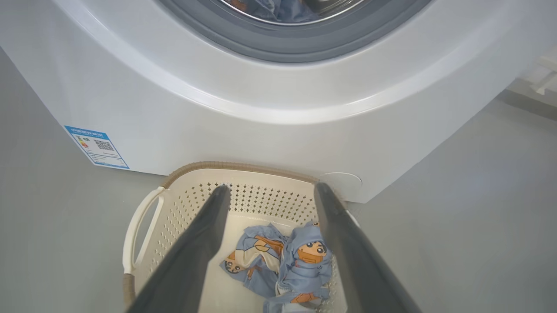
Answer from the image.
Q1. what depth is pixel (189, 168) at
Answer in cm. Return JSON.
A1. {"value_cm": 31.6}

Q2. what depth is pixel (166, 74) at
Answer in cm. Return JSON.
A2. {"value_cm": 24.7}

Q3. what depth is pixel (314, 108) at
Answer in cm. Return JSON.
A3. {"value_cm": 28.7}

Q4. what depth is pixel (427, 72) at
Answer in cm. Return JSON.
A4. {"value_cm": 23.8}

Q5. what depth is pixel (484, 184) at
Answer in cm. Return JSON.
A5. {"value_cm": 64.8}

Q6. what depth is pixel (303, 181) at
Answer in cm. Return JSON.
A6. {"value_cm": 35.9}

